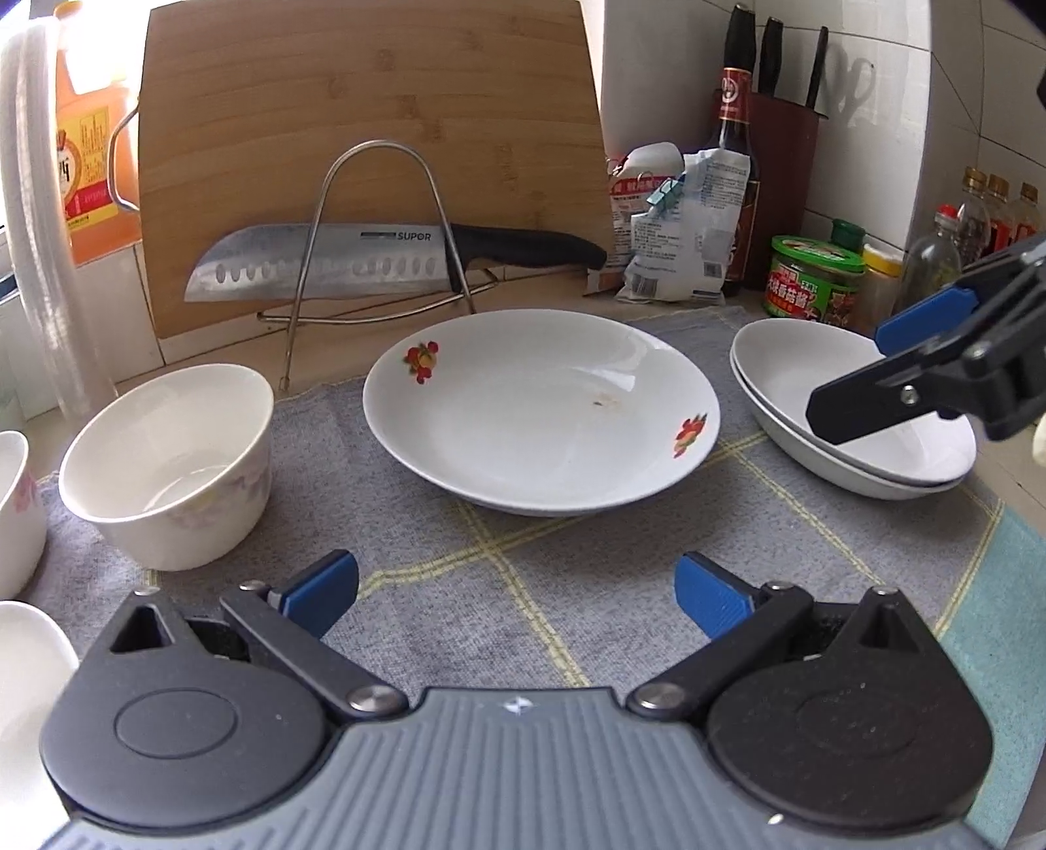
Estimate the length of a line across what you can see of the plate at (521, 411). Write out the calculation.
Real size ≈ 17.0 cm
Edges: (365, 413), (719, 413)
Size in the image = 719 − 365 = 354 px
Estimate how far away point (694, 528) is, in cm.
21.3
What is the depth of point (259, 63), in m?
0.219
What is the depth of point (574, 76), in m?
0.328
